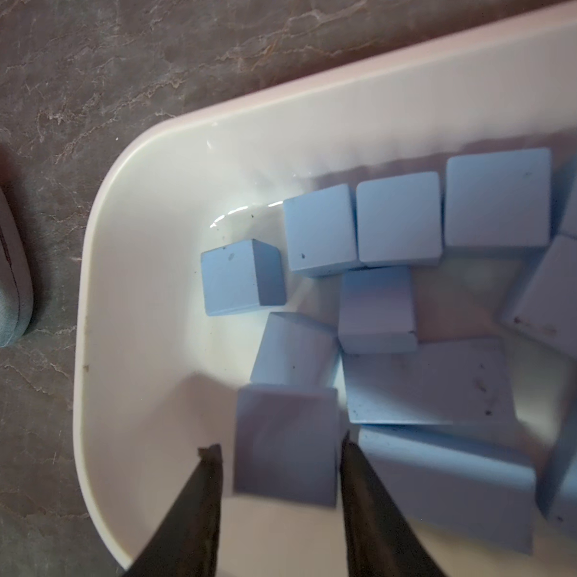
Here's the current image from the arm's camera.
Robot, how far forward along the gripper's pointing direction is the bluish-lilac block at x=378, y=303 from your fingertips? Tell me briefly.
Close to 5.2 centimeters.

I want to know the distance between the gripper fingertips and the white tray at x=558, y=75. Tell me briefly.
roughly 12.9 centimeters

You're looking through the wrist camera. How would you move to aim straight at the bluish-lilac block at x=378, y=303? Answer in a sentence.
You'd go 4.0 centimeters to the right and 2.2 centimeters up.

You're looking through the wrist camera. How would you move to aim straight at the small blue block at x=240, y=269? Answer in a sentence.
Move the gripper 1.8 centimeters to the left and 2.7 centimeters up.

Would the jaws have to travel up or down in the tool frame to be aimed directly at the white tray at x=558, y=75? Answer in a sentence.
In gripper coordinates, the vertical direction toward the white tray at x=558, y=75 is up.

